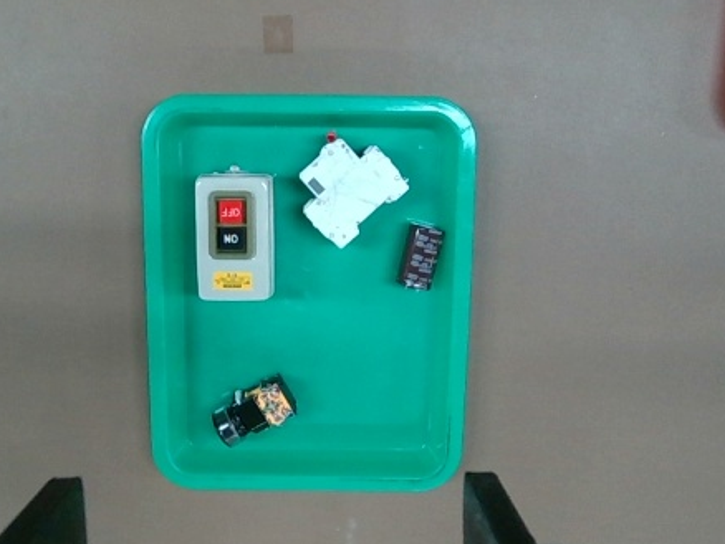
true distance the spot at pixel (106, 278) to the spot at pixel (240, 50):
22.3 centimeters.
the spot at pixel (168, 394) / the spot at pixel (431, 442) distance:
23.1 centimeters.
viewer distance to the spot at pixel (72, 151):
51.2 centimeters.
